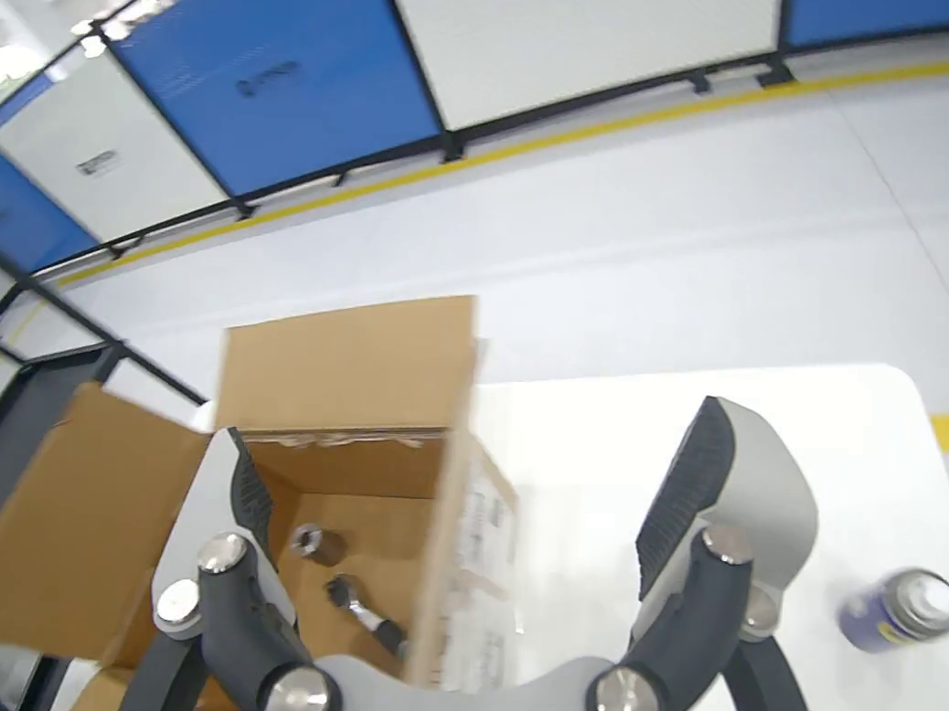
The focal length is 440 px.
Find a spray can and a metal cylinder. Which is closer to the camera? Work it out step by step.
Spray can: pixel (913, 604), depth: about 24.8 cm
Metal cylinder: pixel (312, 541), depth: about 47.3 cm
Depths: 24.8 < 47.3
Closer: spray can
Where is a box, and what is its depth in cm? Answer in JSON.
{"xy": [348, 410], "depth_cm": 39.9}
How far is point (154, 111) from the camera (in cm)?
229.3
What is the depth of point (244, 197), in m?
2.746
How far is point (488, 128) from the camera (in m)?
2.233
